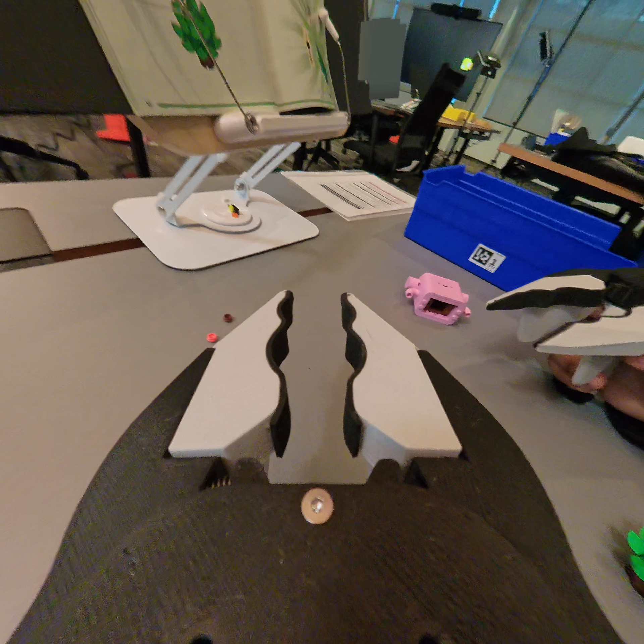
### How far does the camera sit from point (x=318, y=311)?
about 283 mm

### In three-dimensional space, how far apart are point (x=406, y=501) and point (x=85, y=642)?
about 51 mm

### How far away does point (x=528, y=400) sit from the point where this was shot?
about 260 mm

